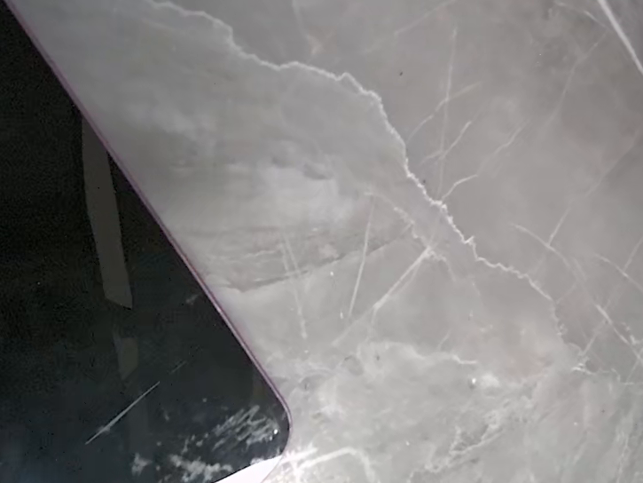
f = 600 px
Estimate the distance that separates the point at 121,149 and the point at 36,443. I need it in centimetres. Digits only. -> 6.4
need distance the point at 258,317 to the point at 237,365
I need it in centimetres. Digits only. -> 1.5
what is distance of the point at 82,233 to the camera
I need it in centimetres. Digits only. -> 12.9
The point at 258,317 is how far from the camera in centimetres? Digits only. -> 16.5
Is the point at 36,443 farther from the camera than the point at 237,365, or is it the other way around? -> point at 237,365
How far from the point at 423,367 is the point at 559,282 in centimetres? Digits only. -> 7.9
Camera distance of the point at 121,149 in centimetres? Digits only. -> 14.2
